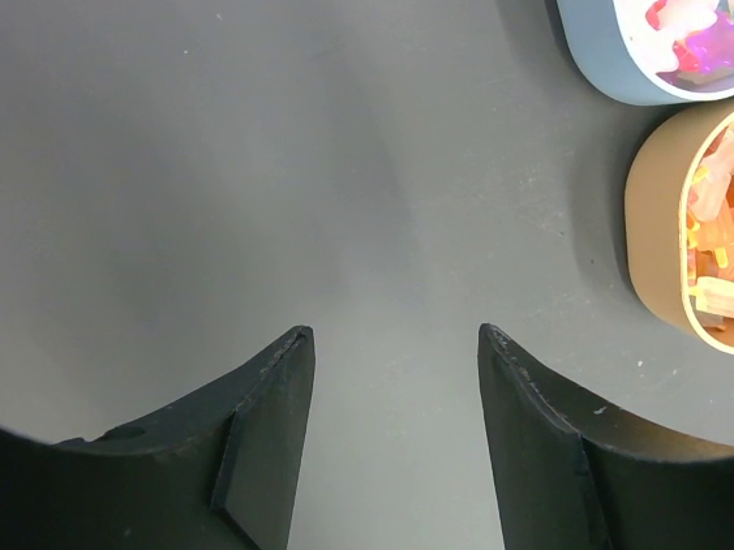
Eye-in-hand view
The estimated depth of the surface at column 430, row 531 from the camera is 248mm.
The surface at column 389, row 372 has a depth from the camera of 225mm.
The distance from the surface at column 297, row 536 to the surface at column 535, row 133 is 210mm.
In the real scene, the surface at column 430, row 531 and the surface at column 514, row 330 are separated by 109mm, point to point.
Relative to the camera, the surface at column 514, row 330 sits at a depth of 228mm.
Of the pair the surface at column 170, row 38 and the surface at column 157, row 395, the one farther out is the surface at column 157, row 395.
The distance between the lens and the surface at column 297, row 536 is 239mm.
